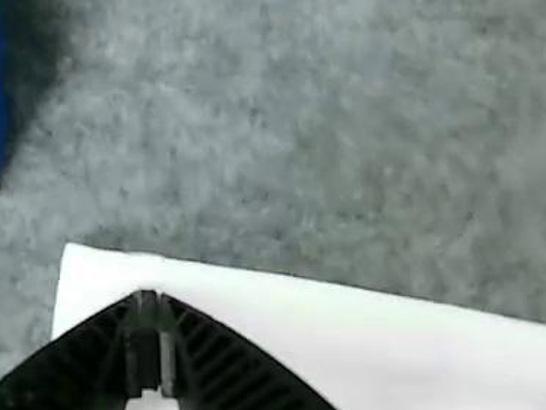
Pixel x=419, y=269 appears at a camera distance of 0.144 meters.
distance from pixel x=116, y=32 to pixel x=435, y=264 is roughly 0.081 meters
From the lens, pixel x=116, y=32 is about 0.126 meters away.
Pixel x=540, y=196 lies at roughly 0.146 meters from the camera.
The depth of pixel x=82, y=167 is 0.127 meters.
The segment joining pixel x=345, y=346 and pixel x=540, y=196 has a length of 0.051 meters.
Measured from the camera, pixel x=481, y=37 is 0.141 meters away.
